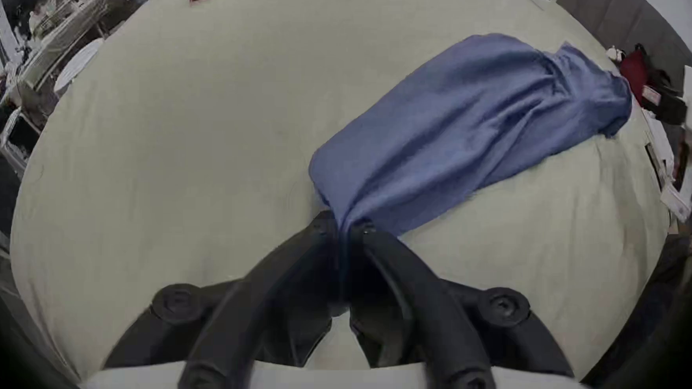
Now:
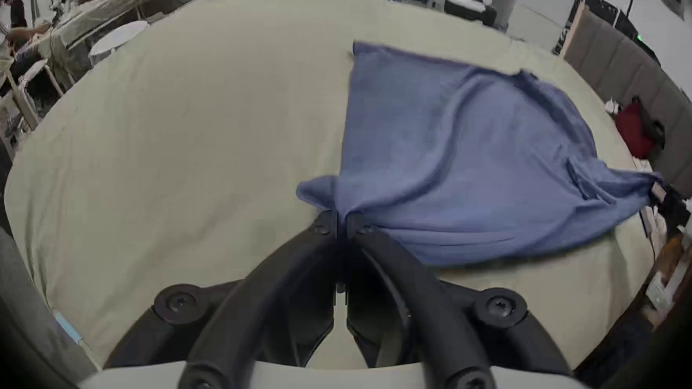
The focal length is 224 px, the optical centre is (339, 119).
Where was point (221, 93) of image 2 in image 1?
[174, 117]
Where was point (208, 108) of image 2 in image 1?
[162, 143]
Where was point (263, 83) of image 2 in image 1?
[220, 93]
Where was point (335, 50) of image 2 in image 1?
[305, 29]
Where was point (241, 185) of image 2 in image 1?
[214, 249]
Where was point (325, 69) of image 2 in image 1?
[295, 57]
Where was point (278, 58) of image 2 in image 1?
[236, 53]
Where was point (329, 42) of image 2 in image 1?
[297, 19]
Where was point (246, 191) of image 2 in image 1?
[222, 256]
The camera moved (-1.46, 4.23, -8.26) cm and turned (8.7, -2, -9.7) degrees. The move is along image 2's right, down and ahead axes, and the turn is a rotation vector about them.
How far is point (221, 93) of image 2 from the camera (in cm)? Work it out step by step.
In image 1: (174, 117)
Lens distortion: too large to triangulate
Estimated depth ≈ 33.3 cm
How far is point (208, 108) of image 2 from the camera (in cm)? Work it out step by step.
In image 1: (162, 143)
Lens distortion: too large to triangulate
Estimated depth ≈ 30.4 cm
